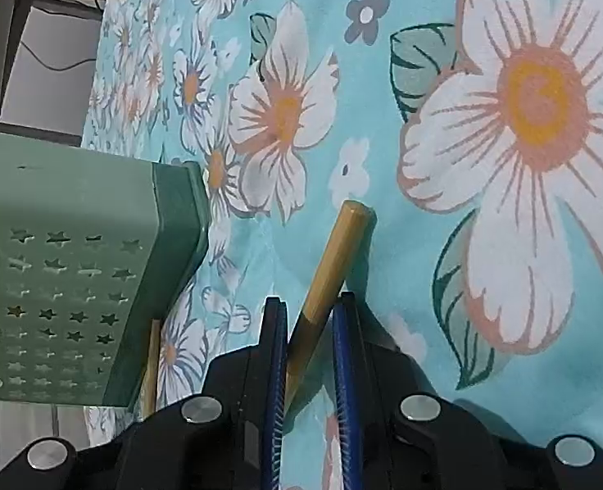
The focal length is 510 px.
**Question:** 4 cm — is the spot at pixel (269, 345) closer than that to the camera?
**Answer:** no

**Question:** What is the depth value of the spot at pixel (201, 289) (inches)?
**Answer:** 8.1 in

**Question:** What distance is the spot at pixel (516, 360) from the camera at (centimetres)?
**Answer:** 7.8 cm

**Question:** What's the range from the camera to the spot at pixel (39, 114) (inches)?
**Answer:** 66.9 in

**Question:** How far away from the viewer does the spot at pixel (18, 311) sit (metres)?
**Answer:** 0.220 m

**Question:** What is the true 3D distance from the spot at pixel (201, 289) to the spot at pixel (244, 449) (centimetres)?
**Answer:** 13.1 cm

